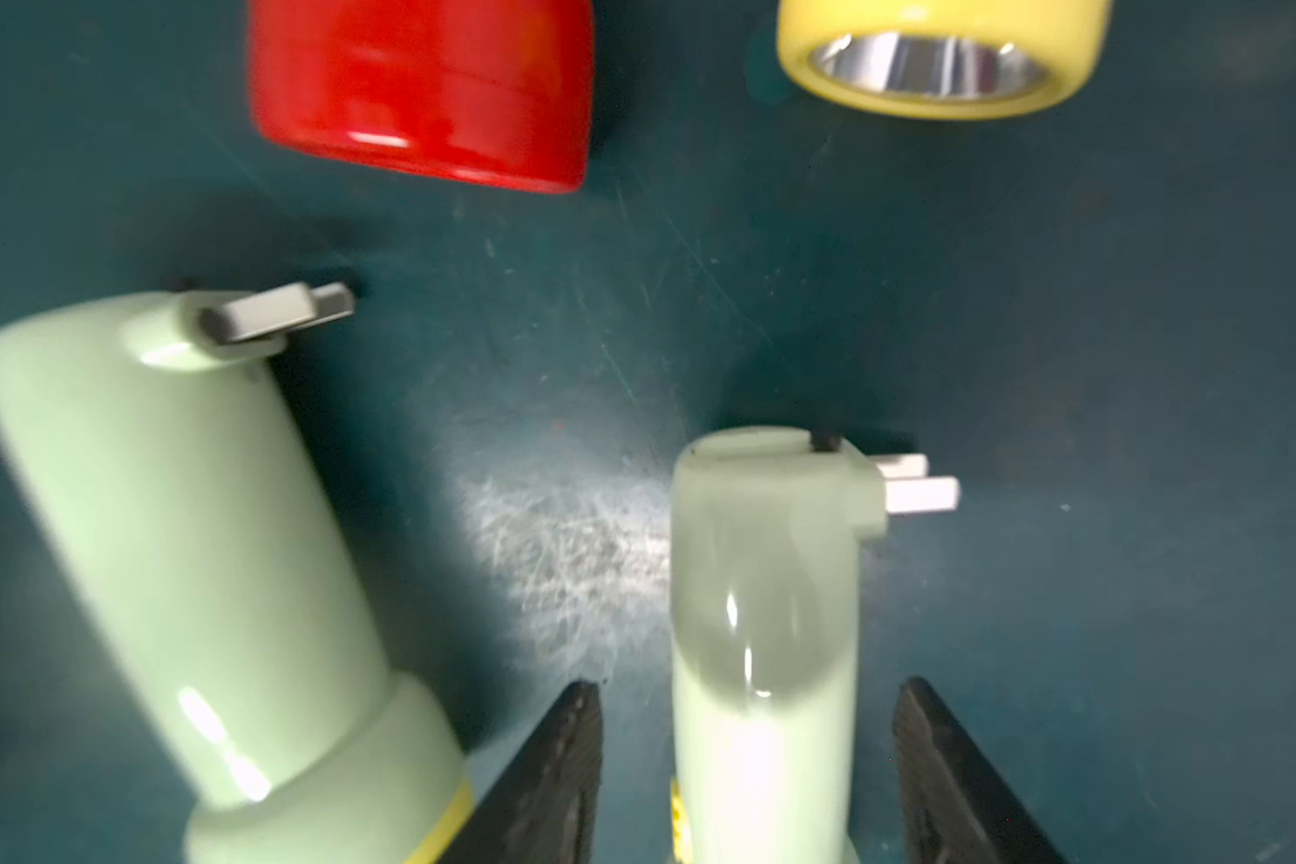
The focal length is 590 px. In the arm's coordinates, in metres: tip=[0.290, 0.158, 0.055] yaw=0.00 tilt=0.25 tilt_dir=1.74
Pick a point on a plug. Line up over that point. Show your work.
Plug: at (919, 487)
Where the gripper would land: (741, 682)
Error right in the image ≈ 0.035 m
Error up in the image ≈ 0.025 m
Image right, in the arm's axes = (cos(yaw), sin(yaw)) = (cos(0.00), sin(0.00)) = (1.000, 0.000)
Image up, in the arm's axes = (-sin(yaw), cos(yaw)) = (0.000, 1.000)
Move = error right × image right + error up × image up = 0.035 × (1.000, 0.000) + 0.025 × (0.000, 1.000) = (0.035, 0.025) m
Target = tip + move = (0.290, 0.158) + (0.035, 0.025) = (0.325, 0.183) m
Length of the move = √(0.035² + 0.025²) = 0.043 m
Lined up to begin with (within 0.02 m)? 0.043 ≥ 0.02, so no
